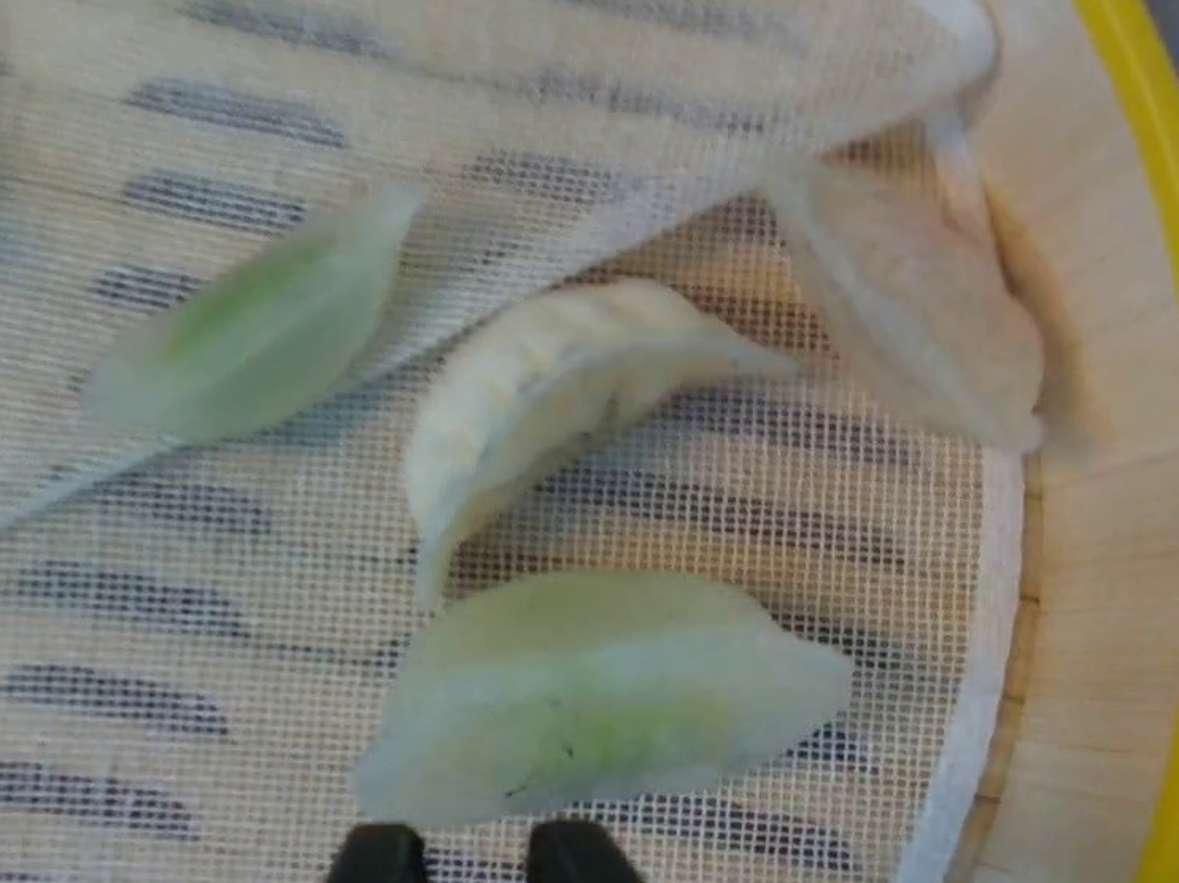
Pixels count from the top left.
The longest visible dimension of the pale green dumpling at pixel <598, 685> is 0.061 m.
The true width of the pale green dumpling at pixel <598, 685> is 0.030 m.
